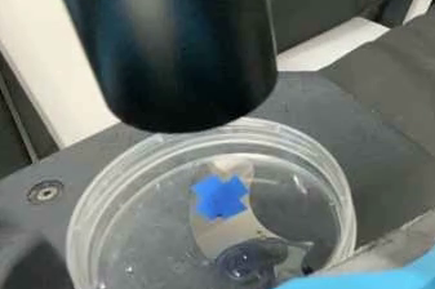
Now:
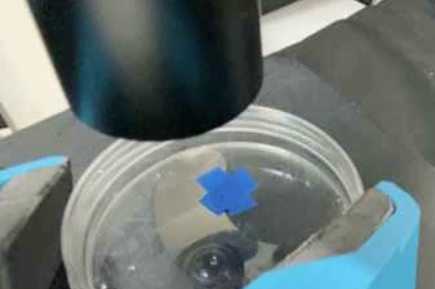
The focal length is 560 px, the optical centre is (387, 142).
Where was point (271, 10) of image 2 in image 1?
[304, 40]
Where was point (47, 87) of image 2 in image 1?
[90, 107]
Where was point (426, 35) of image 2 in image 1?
out of view
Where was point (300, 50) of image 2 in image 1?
[327, 70]
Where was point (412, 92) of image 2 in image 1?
out of view
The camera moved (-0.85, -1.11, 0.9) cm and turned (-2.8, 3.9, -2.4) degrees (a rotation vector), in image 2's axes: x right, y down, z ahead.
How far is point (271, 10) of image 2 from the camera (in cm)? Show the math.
Match in image 1: (304, 40)
Lens distortion: small
Without the rotation = (304, 40) rotated by (2.8, -3.9, 2.4) degrees = (269, 6)
Disparity in y = 6 - 10 = -4 px, too small to triangulate
Estimated depth ≈ 115.9 cm
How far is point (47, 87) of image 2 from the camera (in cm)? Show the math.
Match in image 1: (90, 107)
Lens distortion: too large to triangulate
Estimated depth ≈ 24.0 cm
